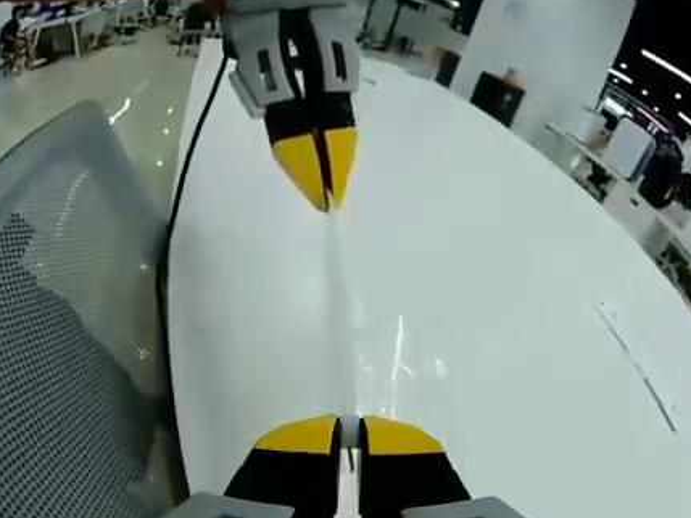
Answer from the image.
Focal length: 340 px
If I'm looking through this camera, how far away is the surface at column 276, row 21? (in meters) 0.156 meters
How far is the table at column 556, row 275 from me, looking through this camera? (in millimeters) 479 millimeters
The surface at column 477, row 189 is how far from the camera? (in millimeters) 626 millimeters
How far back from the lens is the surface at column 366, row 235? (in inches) 16.2 inches
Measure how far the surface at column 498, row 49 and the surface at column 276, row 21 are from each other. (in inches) 105.0 inches
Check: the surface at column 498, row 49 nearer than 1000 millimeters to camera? no
